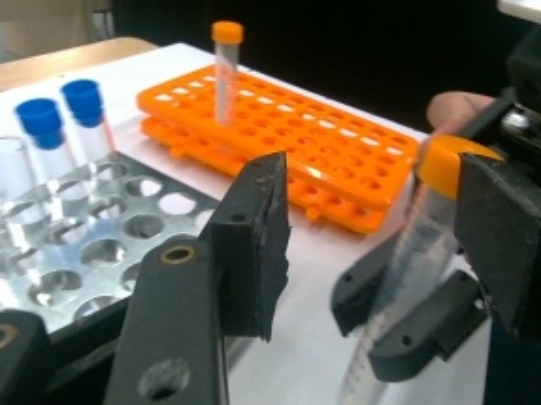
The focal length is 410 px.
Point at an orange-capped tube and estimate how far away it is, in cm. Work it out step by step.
Location: (227, 31)
Opposite edges: (227, 21), (227, 125)
Apparent size = 125 - 21 = 104 px
Physical size ≈ 8.2 cm
Depth = focal length × physical size / apparent size = 410 × 8.2 / 104 = 32.3 cm
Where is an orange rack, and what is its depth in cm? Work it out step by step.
Location: (349, 155)
Opposite edges: (143, 91), (397, 193)
Apparent size = √((397 - 143)² + (193 - 91)²) = 274 px
Physical size ≈ 24.1 cm
Depth = focal length × physical size / apparent size = 410 × 24.1 / 274 = 36.1 cm
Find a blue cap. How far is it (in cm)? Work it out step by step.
Location: (80, 91)
Opposite edges: (77, 82), (92, 125)
Apparent size = √((92 - 77)² + (125 - 82)²) = 46 px
Physical size ≈ 2.1 cm
Depth = focal length × physical size / apparent size = 410 × 2.1 / 46 = 18.7 cm
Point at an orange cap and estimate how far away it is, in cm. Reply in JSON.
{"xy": [438, 170], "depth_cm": 10.8}
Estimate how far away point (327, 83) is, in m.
1.23
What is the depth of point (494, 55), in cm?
99.2
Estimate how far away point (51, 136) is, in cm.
18.3
